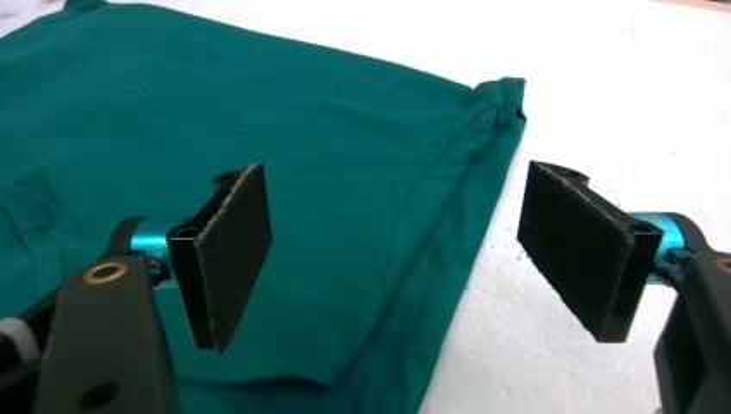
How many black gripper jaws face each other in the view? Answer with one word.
Two
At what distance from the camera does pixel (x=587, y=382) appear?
It's roughly 0.130 meters from the lens.
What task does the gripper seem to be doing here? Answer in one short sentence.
It seems to be handling or folding a piece of green cloth.
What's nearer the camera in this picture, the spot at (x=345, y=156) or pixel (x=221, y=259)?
Pixel (x=221, y=259).
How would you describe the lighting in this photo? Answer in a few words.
Bright, with a washed-out white surface.
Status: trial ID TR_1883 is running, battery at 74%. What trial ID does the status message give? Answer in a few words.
The trial ID is TR_1883.
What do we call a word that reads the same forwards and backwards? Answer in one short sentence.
It is called a palindrome.
